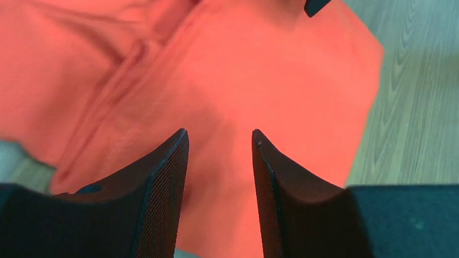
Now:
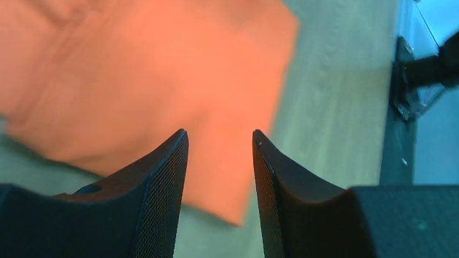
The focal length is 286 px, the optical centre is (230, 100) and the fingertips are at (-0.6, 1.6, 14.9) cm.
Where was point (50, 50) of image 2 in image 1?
[105, 88]
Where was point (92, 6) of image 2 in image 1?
[154, 37]
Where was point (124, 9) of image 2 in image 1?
[189, 37]
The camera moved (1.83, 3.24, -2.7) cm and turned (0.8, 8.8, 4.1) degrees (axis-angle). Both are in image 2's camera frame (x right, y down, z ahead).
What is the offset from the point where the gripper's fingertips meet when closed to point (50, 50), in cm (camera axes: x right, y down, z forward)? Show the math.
Same point in image 1: (105, 88)
Lens distortion: small
Corrected for the turn = (105, 88) rotated by (-0.8, -8.8, -4.1) degrees = (48, 103)
Parallax in y = 103 - 50 = 53 px
Pixels from centre = 103 - 100 = 3 px
Depth = (focal length * move down - pixels from centre * move ahead) / parallax = (286 * 3.24 - 3 * (-2.7)) / 53 = (926.64 - (-8.1)) / 53 = 934.74 / 53 = 17.6 cm
Right of the camera = (x - centre x) * depth / focal length = (50 - 230) * 17.6 / 286 = -11.1 cm
Down from the camera = (y - centre y) * depth / focal length = (50 - 100) * 17.6 / 286 = -3.1 cm
From the fingertips = (right, down, depth) - fingertips = (-11.1, -3.1, 17.6) - (-0.6, 1.6, 14.9) = (-10.5, -4.7, 2.7) cm
Would the fingertips close on that exact spot? no
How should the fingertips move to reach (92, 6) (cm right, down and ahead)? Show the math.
Same point in image 1: (154, 37)
Lens distortion: small
Corrected for the turn = (154, 37) rotated by (-0.8, -8.8, -4.1) degrees = (100, 45)
Parallax in y = 45 - 6 = 39 px
Pixels from centre = 45 - 100 = -55 px
Depth = (focal length * move down - pixels from centre * move ahead) / parallax = (286 * 3.24 - (-55) * (-2.7)) / 39 = (926.64 - 148.5) / 39 = 778.14 / 39 = 20.0 cm
Right of the camera ~ -9.8 cm
Down from the camera ~ -6.7 cm
From the fingertips = (right, down, depth) - fingertips = (-9.8, -6.7, 20.0) - (-0.6, 1.6, 14.9) = (-9.2, -8.3, 5.1) cm
Would the fingertips close on that exact spot? no
